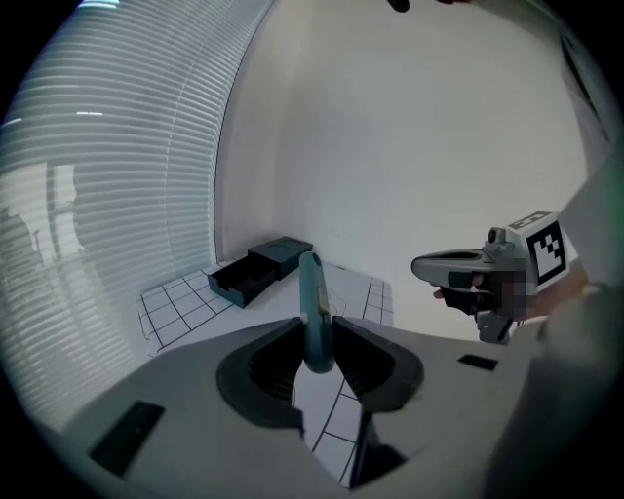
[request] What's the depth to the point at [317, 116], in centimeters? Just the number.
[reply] 49.7
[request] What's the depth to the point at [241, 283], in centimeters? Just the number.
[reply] 43.1
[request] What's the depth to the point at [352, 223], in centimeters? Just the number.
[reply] 55.4
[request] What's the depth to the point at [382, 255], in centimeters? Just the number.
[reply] 53.4
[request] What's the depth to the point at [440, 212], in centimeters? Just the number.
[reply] 42.1
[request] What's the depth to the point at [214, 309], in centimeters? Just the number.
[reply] 29.4
